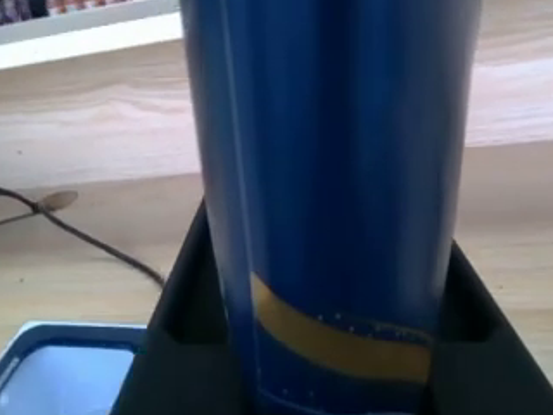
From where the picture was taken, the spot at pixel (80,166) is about 59.6 centimetres away.
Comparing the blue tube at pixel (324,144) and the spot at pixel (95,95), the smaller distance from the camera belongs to the blue tube at pixel (324,144).
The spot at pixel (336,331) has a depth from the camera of 6.2 centimetres.
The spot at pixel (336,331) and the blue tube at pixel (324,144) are 2.2 centimetres apart.
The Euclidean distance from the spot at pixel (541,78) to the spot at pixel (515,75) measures 2.0 centimetres.
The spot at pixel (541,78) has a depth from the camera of 45.8 centimetres.
